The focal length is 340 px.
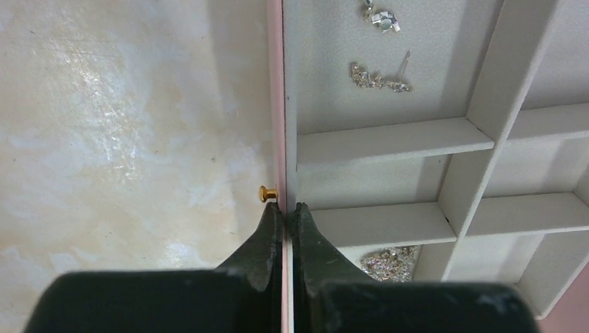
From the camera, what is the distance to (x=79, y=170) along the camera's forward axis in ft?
0.513

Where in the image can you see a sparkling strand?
(380, 79)

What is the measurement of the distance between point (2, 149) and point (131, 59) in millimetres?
74

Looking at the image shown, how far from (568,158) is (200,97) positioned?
7.11 inches

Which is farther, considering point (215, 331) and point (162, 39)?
point (162, 39)

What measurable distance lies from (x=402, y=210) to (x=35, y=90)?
0.570 ft

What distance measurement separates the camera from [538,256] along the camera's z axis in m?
0.203

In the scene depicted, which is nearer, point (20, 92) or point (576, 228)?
point (20, 92)

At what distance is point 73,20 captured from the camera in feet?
0.402

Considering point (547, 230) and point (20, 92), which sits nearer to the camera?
point (20, 92)

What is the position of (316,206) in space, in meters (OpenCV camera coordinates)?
(0.011, 0.020, 0.169)

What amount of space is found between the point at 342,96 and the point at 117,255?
15.3 cm

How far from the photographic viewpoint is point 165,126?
152 mm

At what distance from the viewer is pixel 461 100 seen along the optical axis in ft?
0.472

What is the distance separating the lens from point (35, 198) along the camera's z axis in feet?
0.526

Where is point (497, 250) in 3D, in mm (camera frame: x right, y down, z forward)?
(121, 50, 199)

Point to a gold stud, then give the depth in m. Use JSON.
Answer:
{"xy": [267, 191], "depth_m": 0.162}

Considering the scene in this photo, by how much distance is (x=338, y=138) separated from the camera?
0.140 m

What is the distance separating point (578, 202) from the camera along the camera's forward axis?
17.4cm

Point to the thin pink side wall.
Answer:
(276, 98)
